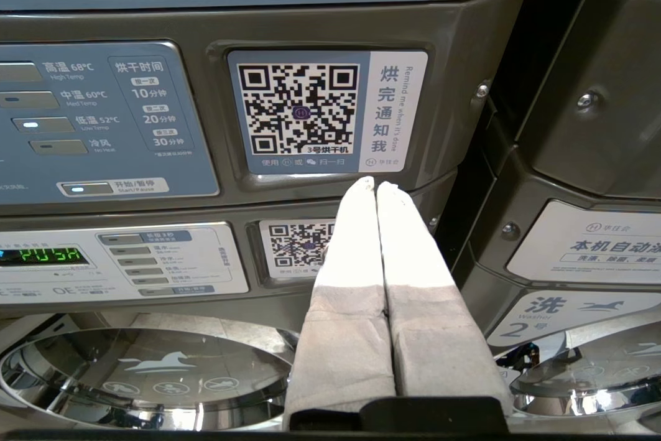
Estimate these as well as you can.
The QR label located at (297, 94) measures 2.6 in across.
